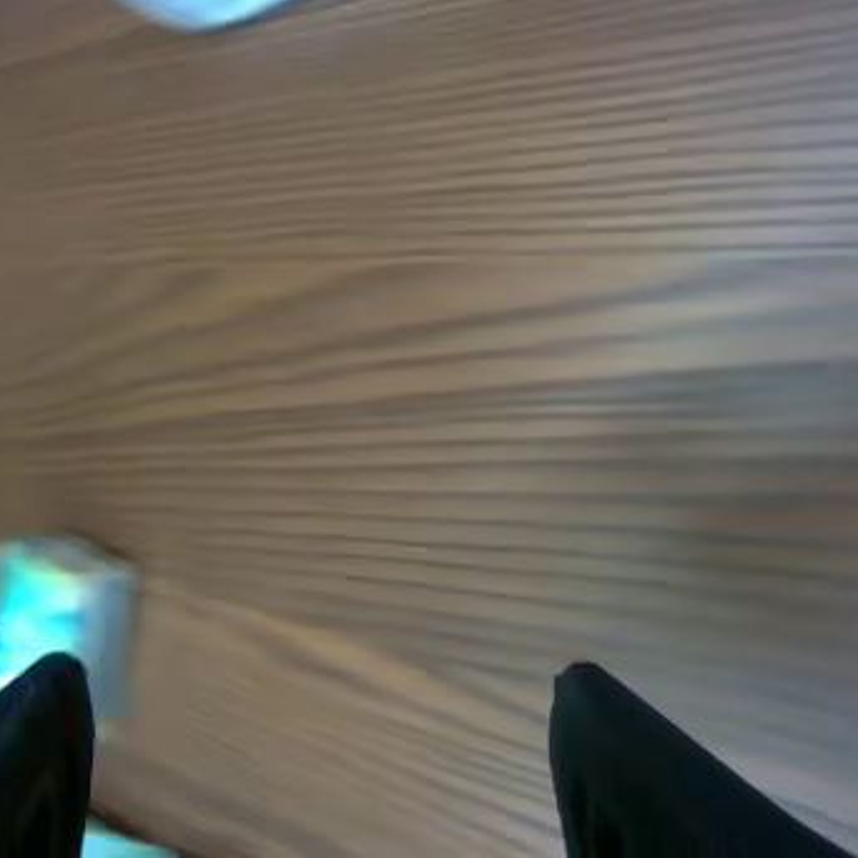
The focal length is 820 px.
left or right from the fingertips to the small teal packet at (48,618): Left.
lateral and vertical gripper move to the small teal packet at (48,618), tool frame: 4.3 in left, 5.0 in down.
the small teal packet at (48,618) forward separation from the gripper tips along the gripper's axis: 6.7 in.
